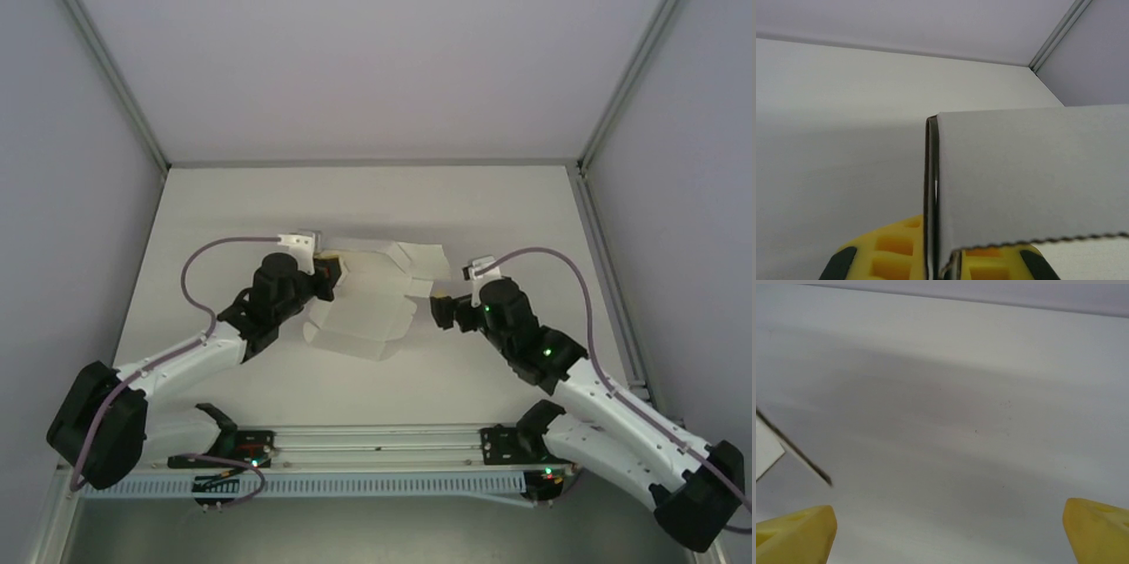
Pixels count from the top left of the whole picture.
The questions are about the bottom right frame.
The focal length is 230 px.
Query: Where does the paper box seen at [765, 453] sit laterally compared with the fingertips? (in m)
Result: Left: 0.252 meters.
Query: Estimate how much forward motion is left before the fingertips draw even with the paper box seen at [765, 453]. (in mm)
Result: 196 millimeters.
